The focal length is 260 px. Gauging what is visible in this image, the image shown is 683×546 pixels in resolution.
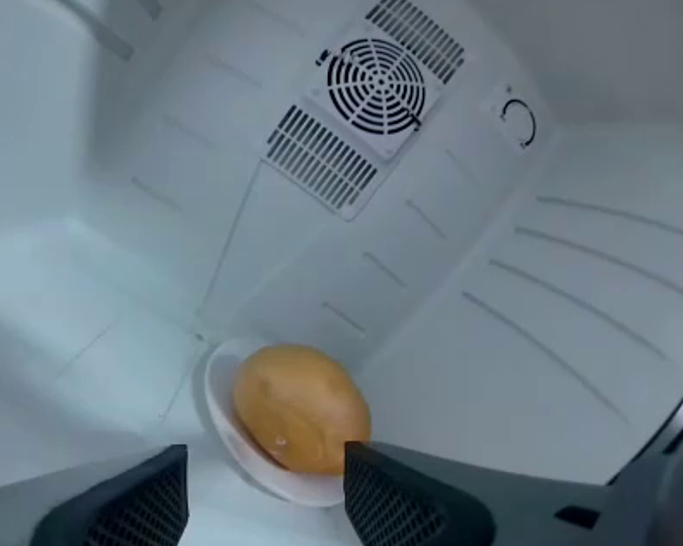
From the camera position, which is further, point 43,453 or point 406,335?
point 406,335

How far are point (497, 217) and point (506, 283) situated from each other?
0.074 m

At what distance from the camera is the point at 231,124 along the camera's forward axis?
175mm

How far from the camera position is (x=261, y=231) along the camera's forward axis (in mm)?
204

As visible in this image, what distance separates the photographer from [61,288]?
4.08 inches

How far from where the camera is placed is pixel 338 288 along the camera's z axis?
0.234 metres

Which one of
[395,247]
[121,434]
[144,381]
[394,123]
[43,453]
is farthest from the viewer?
[395,247]

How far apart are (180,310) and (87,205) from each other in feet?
0.417

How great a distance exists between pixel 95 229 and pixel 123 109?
104 millimetres

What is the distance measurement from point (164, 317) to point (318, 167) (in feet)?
0.546

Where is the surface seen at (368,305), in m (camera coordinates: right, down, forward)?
(0.025, 0.030, 0.246)

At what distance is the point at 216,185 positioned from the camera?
0.185 meters

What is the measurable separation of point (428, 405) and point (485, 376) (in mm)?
46

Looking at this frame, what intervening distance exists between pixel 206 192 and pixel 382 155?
0.458 feet

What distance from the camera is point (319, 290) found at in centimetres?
23.1

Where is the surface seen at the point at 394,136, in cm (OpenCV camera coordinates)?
(4.4, -10.6, 20.5)

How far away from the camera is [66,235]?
13.8cm

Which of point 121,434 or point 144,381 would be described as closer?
point 121,434

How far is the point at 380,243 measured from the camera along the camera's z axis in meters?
0.230

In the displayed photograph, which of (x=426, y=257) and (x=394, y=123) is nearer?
(x=394, y=123)

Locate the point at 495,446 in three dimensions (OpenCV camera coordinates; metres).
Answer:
(0.098, 0.096, 0.131)

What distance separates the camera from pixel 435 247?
0.796ft

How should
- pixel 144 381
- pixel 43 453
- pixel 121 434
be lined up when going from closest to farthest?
pixel 43 453, pixel 121 434, pixel 144 381
